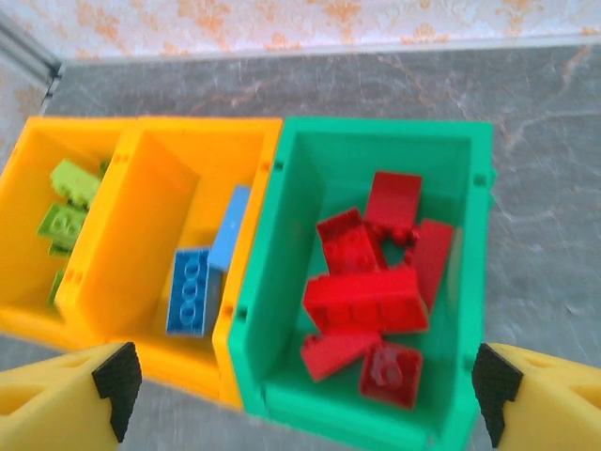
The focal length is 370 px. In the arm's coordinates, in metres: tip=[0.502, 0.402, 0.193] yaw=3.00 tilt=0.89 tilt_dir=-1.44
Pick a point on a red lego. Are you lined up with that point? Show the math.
Red lego: pixel (391, 373)
Going straight down, the gripper lands at: (379, 367)
Gap right in the picture ≈ 0.007 m
Gap up in the picture ≈ -0.003 m
Picture right, in the arm's axes = (cos(yaw), sin(yaw)) = (cos(3.00), sin(3.00)) = (-0.990, 0.141)
Picture up, in the arm's axes = (-sin(yaw), cos(yaw)) = (-0.141, -0.990)
Move = gap right × picture right + gap up × picture up = 0.007 × (-0.990, 0.141) + (-0.003) × (-0.141, -0.990) = (-0.007, 0.004) m
Target = tip + move = (0.502, 0.402) + (-0.007, 0.004) = (0.495, 0.406) m
Length of the move = √((-0.007)² + 0.004²) = 0.008 m
Lined up (within 0.02 m)? 0.008 < 0.02, so yes
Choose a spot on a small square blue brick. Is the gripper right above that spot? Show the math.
Small square blue brick: pixel (222, 251)
Going straight down, the gripper lands at: (379, 367)
Gap right in the picture ≈ -0.104 m
Gap up in the picture ≈ 0.079 m
Picture right, in the arm's axes = (cos(yaw), sin(yaw)) = (cos(3.00), sin(3.00)) = (-0.990, 0.141)
Picture up, in the arm's axes = (-sin(yaw), cos(yaw)) = (-0.141, -0.990)
Move = gap right × picture right + gap up × picture up = -0.104 × (-0.990, 0.141) + 0.079 × (-0.141, -0.990) = (0.092, -0.093) m
Target = tip + move = (0.502, 0.402) + (0.092, -0.093) = (0.594, 0.309) m
Length of the move = √(0.092² + (-0.093)²) = 0.131 m
Lined up (within 0.02 m)? 0.131 ≥ 0.02, so no
